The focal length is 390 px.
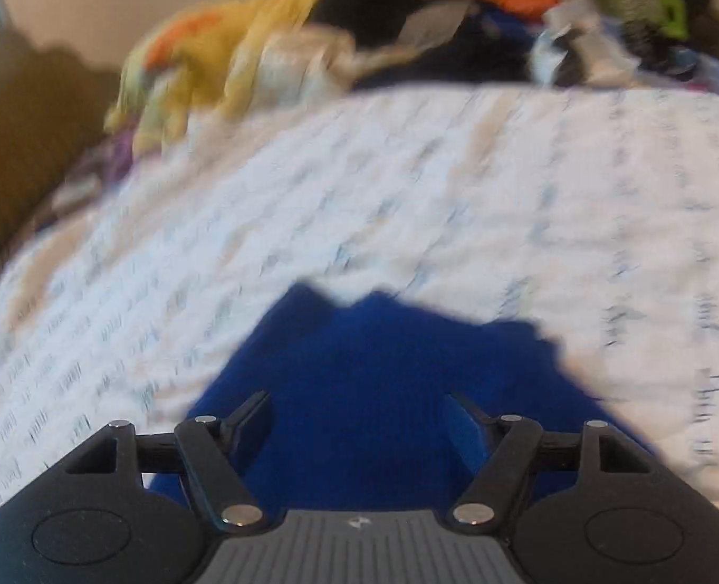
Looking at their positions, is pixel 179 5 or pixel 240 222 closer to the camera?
pixel 240 222

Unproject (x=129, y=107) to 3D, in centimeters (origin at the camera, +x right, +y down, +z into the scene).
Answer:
(-56.6, -46.1, 77.6)

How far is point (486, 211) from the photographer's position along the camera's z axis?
0.982 ft

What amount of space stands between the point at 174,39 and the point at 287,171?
1.857 ft

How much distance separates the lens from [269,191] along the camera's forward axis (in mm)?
425

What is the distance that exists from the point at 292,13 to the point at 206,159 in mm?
461

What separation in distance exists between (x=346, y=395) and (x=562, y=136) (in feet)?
1.150

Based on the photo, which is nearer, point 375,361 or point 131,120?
point 375,361

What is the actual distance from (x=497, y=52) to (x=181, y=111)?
63.6 cm

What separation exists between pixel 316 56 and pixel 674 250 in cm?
64.6

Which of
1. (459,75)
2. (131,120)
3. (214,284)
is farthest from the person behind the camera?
(131,120)

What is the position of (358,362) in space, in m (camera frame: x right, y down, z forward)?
(-0.001, 0.037, 0.205)

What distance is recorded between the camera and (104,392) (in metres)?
0.277

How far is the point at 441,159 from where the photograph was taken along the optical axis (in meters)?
0.373

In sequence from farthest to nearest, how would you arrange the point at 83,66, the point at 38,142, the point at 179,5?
the point at 179,5 → the point at 83,66 → the point at 38,142

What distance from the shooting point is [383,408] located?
0.593ft

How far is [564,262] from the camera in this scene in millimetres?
241

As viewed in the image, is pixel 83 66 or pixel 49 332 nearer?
pixel 49 332

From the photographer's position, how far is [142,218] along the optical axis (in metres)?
0.465

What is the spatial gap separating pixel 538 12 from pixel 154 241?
4.070ft

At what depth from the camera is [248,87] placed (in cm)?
68.3

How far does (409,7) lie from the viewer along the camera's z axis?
0.744 meters

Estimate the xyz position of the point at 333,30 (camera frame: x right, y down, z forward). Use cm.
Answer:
(-5.4, -55.6, 70.1)
